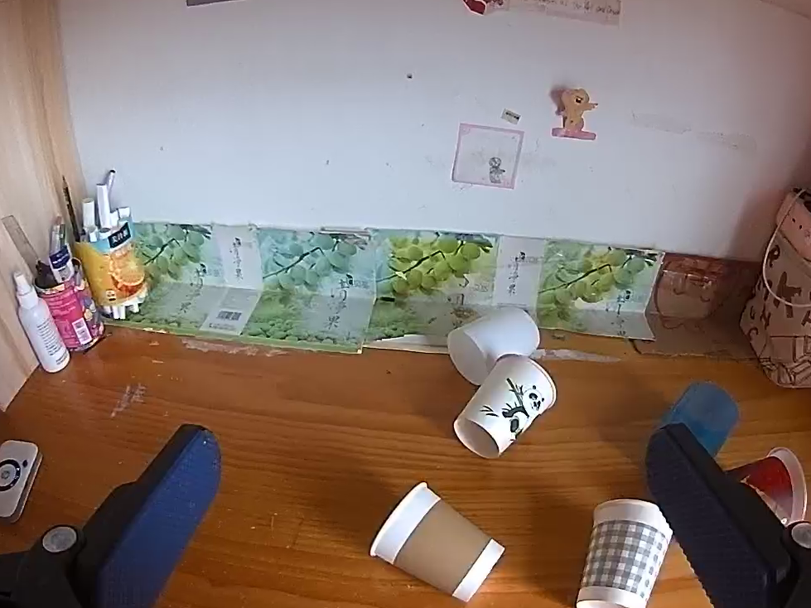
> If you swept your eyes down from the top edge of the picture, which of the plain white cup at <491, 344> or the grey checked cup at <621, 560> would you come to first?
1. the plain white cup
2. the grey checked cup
1
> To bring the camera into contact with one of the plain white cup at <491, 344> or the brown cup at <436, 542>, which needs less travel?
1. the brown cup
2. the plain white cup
1
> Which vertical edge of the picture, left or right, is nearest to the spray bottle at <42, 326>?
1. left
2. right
1
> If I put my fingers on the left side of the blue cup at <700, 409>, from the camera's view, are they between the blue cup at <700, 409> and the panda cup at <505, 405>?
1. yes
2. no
1
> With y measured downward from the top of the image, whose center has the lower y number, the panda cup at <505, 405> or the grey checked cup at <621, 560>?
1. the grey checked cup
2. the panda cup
2
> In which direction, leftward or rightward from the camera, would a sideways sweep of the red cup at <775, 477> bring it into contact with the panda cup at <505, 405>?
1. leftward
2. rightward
1
